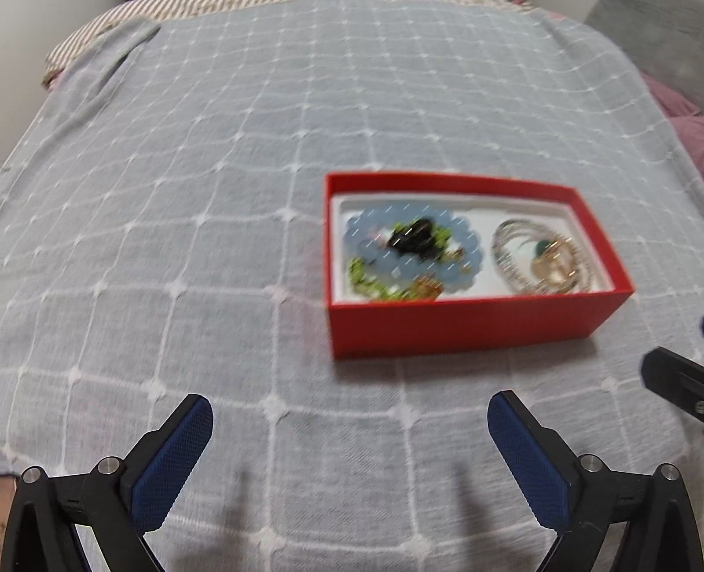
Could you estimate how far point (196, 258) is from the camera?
Approximately 20.3cm
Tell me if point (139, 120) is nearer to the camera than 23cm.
No
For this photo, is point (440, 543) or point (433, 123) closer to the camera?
Point (440, 543)
